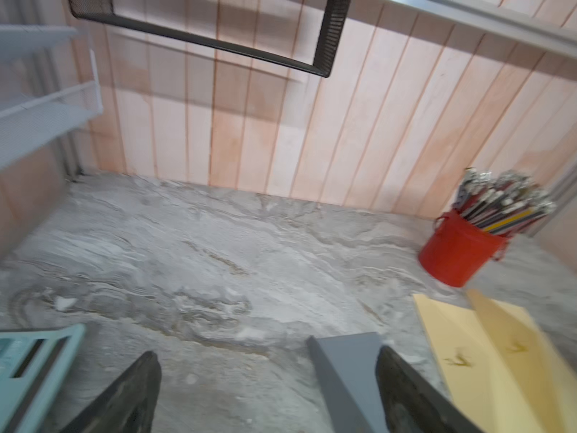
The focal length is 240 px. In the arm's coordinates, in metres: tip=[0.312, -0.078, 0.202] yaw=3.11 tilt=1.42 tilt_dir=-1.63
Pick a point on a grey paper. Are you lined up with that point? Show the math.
Grey paper: pixel (344, 360)
Where the gripper would land, going straight down: below the image
Error right in the image ~ 0.121 m
Error up in the image ~ 0.093 m
Image right, in the arm's axes = (cos(yaw), sin(yaw)) = (cos(3.11), sin(3.11)) = (-1.000, 0.032)
Image up, in the arm's axes = (-sin(yaw), cos(yaw)) = (-0.032, -1.000)
Move = error right * image right + error up * image up = 0.121 * (-1.000, 0.032) + 0.093 * (-0.032, -1.000) = (-0.124, -0.089) m
Target = tip + move = (0.312, -0.078) + (-0.124, -0.089) = (0.188, -0.167) m
Distance to move = sqrt((-0.124)**2 + (-0.089)**2) = 0.153 m
Lined up (within 0.02 m)? 0.153 >= 0.02, so no
